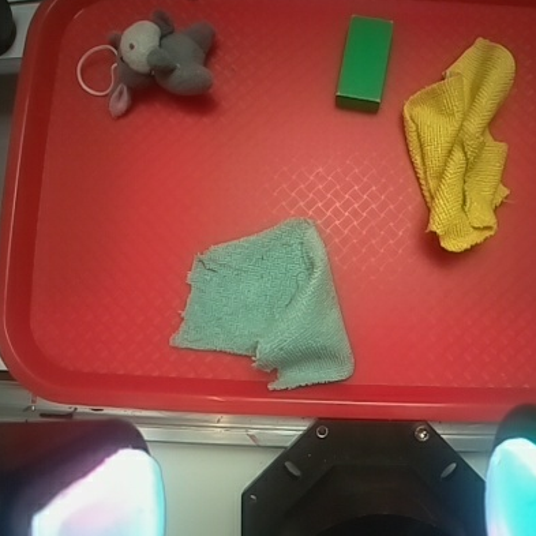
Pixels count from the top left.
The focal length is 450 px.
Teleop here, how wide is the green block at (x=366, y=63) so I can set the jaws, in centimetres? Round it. about 3 centimetres
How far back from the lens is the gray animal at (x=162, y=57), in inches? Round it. about 10 inches
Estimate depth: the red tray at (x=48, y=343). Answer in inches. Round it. about 12 inches
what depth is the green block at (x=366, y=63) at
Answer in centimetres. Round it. about 30 centimetres
